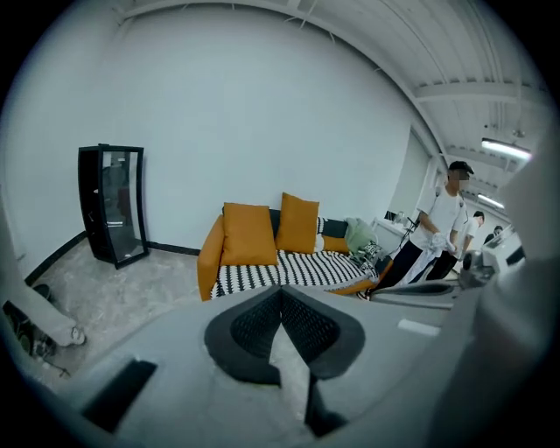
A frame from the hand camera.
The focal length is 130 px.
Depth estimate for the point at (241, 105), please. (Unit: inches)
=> I'd estimate 33.5 inches.
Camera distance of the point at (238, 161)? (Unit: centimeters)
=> That's 103.3 centimeters.
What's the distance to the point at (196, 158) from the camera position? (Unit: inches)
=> 36.8 inches from the camera.
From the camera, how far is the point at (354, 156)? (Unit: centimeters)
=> The point at (354, 156) sits about 125.6 centimeters away.
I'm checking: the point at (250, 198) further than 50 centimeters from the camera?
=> yes
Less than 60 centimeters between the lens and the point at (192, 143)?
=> no
